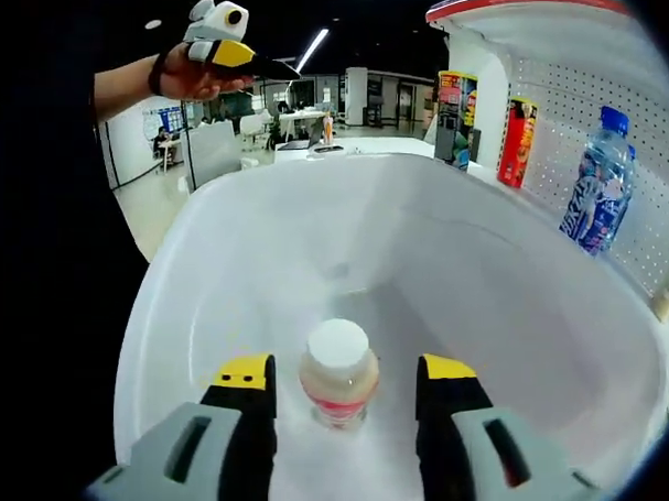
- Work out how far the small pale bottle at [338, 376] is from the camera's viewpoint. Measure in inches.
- About 5.0 inches from the camera.
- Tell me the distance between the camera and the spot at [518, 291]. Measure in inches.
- Maybe 6.6 inches.
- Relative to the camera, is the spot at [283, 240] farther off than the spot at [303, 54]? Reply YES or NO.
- NO
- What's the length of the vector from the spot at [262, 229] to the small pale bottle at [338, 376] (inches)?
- Roughly 8.3 inches in a straight line.
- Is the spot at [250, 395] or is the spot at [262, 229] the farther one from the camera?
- The more distant is the spot at [262, 229].
